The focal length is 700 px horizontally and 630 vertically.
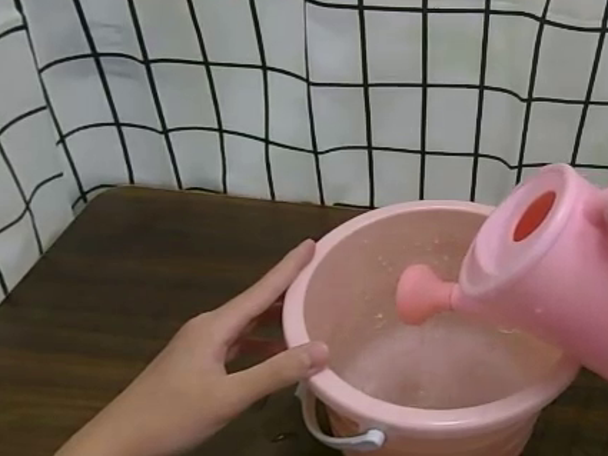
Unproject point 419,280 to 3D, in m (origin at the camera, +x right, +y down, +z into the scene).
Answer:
(0.069, 0.037, 0.441)

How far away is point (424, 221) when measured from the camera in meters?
0.520

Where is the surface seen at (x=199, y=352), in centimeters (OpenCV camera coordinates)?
(-5.2, 7.2, 42.6)

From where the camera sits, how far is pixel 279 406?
1.899 feet

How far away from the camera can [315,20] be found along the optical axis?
590 mm

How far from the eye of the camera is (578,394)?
1.751ft

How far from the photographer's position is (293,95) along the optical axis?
2.139 feet

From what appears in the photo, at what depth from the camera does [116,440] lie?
1.339 feet

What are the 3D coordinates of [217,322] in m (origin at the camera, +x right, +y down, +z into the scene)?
(-0.045, 0.057, 0.439)

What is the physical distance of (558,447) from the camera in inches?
21.02

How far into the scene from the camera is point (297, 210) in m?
0.743

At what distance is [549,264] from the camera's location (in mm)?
328
